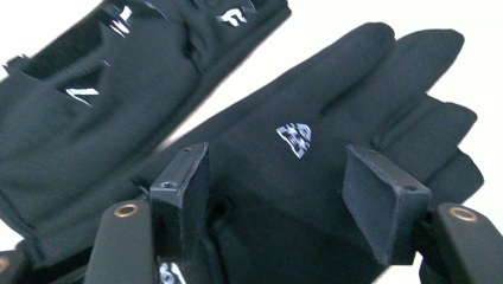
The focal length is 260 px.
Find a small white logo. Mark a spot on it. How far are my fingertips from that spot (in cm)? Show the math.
Where the fingertips would meet: at (271, 161), depth ≈ 11.2 cm
Small white logo: at (294, 139), depth ≈ 10.7 cm
Forward = object depth - fingertip depth = 10.7 - 11.2 = -0.5 cm
Right of the fingertips ≈ 0.9 cm
Down from the fingertips ≈ -1.0 cm
Total distance = √(forward² + right² + down²) = √((-0.5)² + 0.9² + (-1.0)²) = 1.4 cm
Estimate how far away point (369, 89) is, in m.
0.117
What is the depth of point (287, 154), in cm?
10.6
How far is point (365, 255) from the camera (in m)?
0.092
